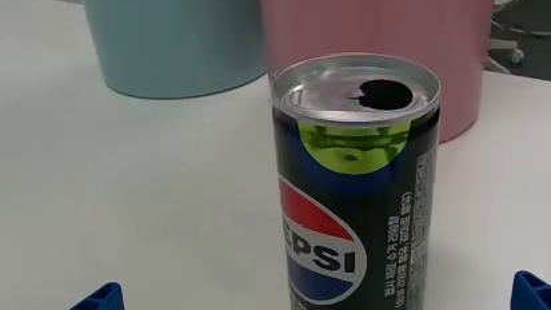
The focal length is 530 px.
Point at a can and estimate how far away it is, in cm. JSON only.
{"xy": [356, 159], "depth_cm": 14.5}
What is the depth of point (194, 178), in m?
0.308
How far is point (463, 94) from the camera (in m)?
0.323
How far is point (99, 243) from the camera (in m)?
0.259
